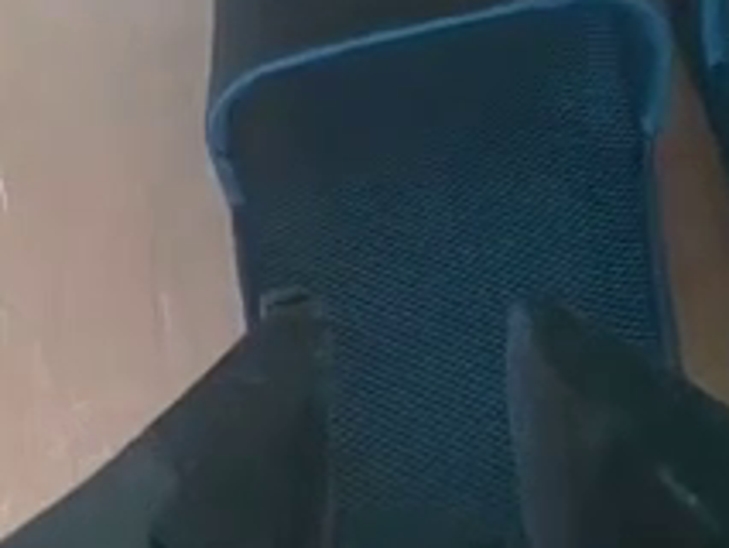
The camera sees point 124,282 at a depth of 26.5 centimetres.
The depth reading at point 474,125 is 22.7 centimetres.
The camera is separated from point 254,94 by 22.2 centimetres.
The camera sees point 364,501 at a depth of 20.6 centimetres.
